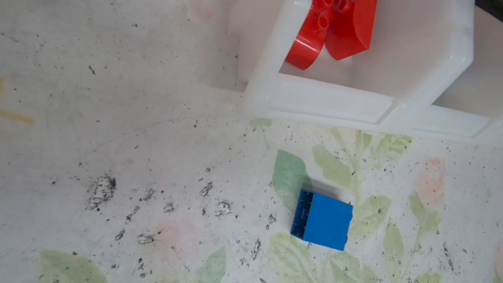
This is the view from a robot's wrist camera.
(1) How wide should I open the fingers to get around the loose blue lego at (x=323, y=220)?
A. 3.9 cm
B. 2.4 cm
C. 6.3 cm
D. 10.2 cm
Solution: A. 3.9 cm
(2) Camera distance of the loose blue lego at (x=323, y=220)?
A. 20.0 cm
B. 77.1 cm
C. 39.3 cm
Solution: A. 20.0 cm
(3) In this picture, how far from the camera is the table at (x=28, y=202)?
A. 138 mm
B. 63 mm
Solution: A. 138 mm
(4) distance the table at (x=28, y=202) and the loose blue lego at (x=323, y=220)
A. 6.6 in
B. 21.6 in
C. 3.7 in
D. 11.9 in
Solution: A. 6.6 in
